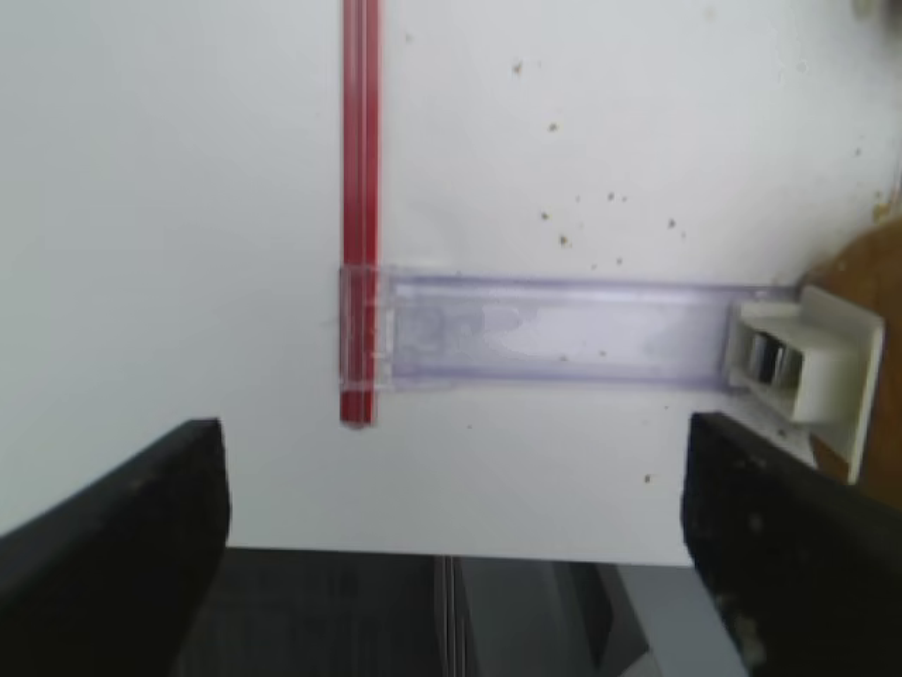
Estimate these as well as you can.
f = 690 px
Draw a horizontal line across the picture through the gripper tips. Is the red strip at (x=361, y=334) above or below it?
above

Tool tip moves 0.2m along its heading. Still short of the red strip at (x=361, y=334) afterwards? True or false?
false

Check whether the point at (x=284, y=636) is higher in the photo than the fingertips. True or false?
false

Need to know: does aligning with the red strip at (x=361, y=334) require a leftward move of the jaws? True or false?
true

